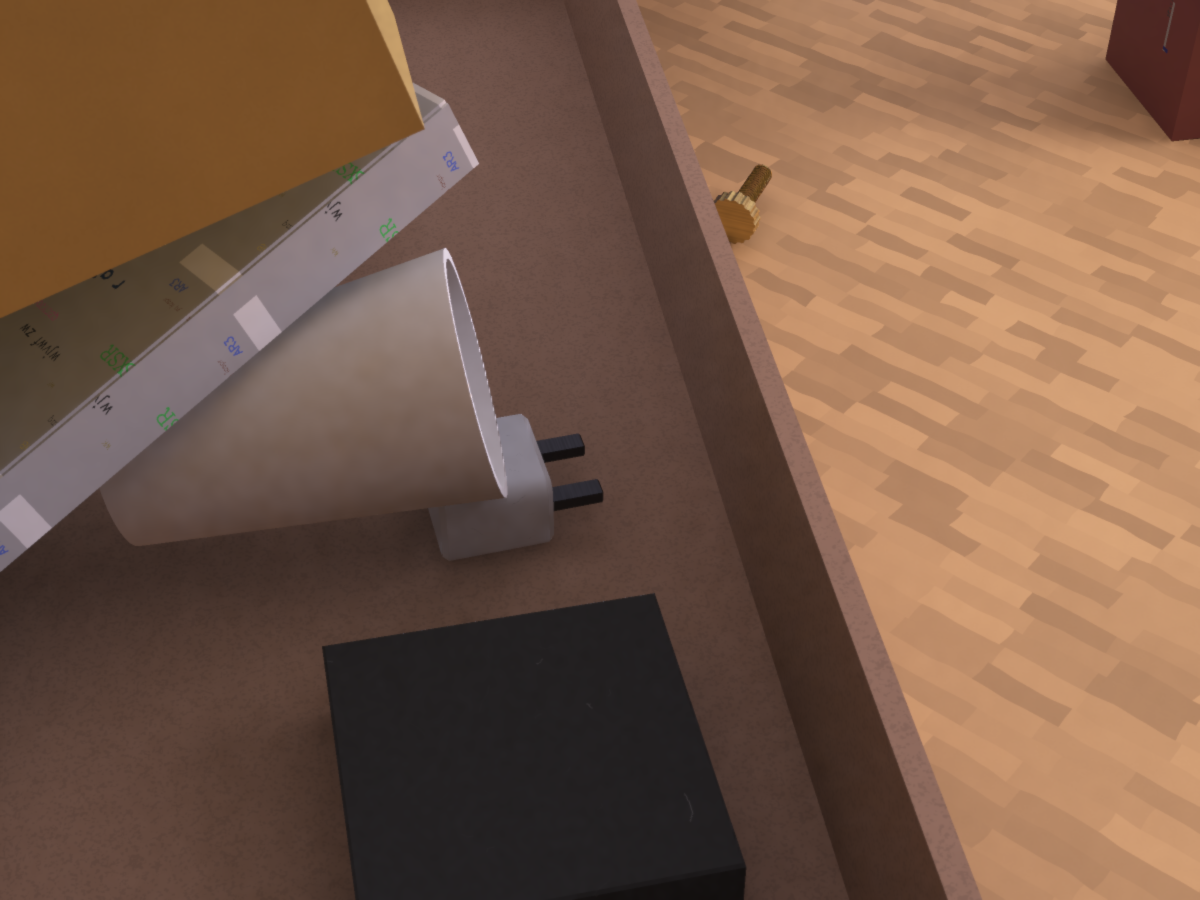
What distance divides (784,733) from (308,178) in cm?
21.6

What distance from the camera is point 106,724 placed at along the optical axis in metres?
0.482

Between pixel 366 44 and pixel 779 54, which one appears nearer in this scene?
pixel 366 44

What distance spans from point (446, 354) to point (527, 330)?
0.153 metres

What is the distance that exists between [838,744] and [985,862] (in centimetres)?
5.5

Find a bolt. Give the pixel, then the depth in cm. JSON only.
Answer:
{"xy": [743, 206], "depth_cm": 64.7}

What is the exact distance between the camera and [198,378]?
1.513ft

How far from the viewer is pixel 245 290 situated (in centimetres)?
45.8

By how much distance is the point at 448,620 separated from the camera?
51.1cm

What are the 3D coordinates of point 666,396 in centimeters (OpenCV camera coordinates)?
(2.2, -1.8, 58.7)

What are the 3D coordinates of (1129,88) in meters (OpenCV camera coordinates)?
(0.222, -0.152, 0.742)

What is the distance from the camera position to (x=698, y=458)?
0.564 metres

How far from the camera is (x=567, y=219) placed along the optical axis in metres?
0.667

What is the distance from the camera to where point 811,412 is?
0.585 meters

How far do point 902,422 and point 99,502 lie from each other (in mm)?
258

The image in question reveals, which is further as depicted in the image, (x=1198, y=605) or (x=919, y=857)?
(x=1198, y=605)

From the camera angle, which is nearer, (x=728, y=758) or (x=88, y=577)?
(x=728, y=758)

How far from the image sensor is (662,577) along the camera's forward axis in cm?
52.3
